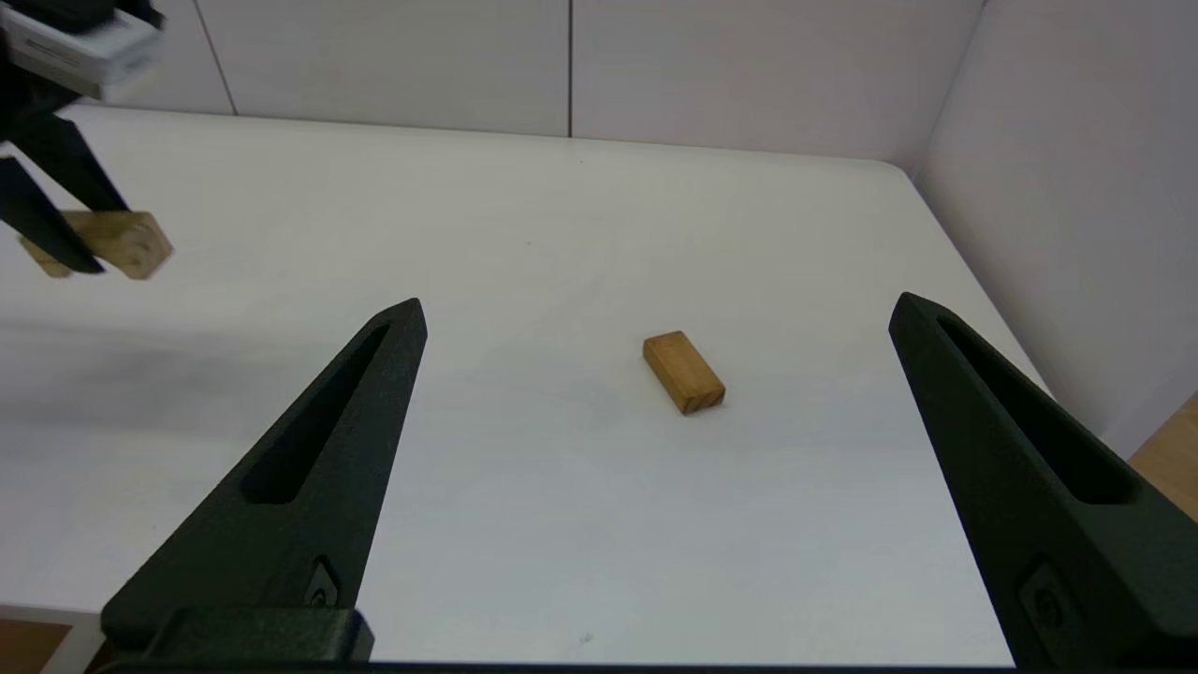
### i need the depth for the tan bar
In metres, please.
0.369

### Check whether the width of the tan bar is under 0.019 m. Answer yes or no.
no

